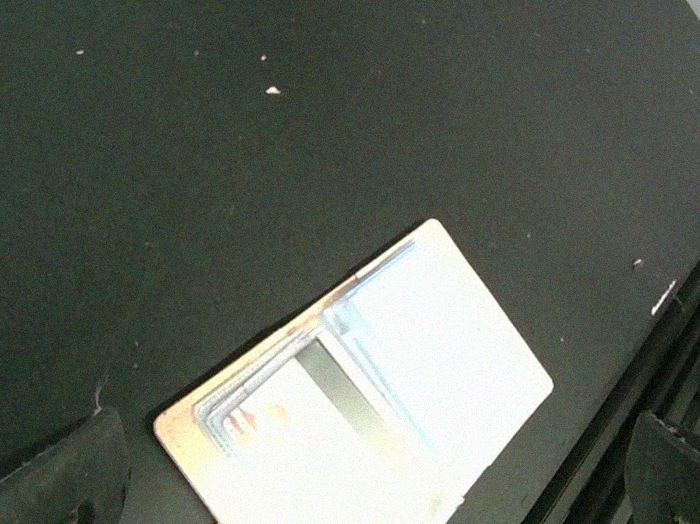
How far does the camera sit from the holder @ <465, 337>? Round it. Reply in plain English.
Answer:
The distance from the camera to the holder @ <465, 337> is 25 centimeters.
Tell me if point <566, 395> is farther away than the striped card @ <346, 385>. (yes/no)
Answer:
yes
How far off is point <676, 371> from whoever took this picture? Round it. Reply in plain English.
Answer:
Point <676, 371> appears at a camera distance of 34 centimeters.
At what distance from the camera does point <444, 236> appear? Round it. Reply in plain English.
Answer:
Measured from the camera, point <444, 236> is 27 centimeters away.
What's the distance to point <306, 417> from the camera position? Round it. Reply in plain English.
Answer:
Looking through the camera, point <306, 417> is about 21 centimeters away.
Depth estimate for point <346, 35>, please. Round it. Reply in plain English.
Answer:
Measured from the camera, point <346, 35> is 29 centimeters away.
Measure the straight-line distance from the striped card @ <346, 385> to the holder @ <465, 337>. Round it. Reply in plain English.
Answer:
A string stretched from the striped card @ <346, 385> to the holder @ <465, 337> would measure 7 centimeters.
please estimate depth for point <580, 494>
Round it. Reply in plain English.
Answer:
The scene depth at point <580, 494> is 27 centimeters.
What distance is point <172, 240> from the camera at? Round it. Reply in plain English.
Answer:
The distance from the camera to point <172, 240> is 21 centimeters.
